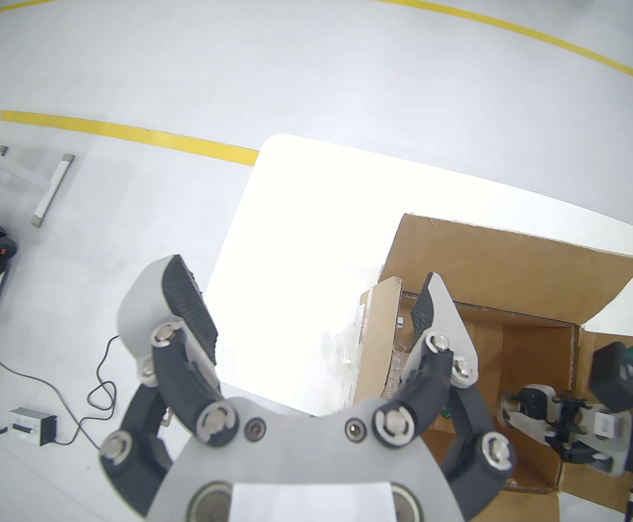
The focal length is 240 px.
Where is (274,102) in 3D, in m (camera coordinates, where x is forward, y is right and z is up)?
(1.371, -0.200, 0.961)

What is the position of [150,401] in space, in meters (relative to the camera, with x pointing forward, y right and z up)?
(0.076, -0.053, -0.046)

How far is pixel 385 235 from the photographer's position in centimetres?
52.4

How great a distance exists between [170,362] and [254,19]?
2.309 meters

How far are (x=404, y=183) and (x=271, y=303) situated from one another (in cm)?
41.0

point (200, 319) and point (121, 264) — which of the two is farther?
point (121, 264)

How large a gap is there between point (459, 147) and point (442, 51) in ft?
2.366

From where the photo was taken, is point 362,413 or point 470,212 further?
point 470,212

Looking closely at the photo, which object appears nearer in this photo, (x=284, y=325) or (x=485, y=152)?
(x=284, y=325)

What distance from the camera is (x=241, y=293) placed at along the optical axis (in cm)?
51.5

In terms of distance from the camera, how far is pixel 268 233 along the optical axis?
539 mm

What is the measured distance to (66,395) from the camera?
1.082 metres

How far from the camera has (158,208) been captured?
4.181 ft

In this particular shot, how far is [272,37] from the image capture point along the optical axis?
4.883 ft

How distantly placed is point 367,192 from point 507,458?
54.3cm

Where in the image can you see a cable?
[80,422]

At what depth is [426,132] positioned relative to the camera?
126.1cm

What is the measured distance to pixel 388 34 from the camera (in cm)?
143.0
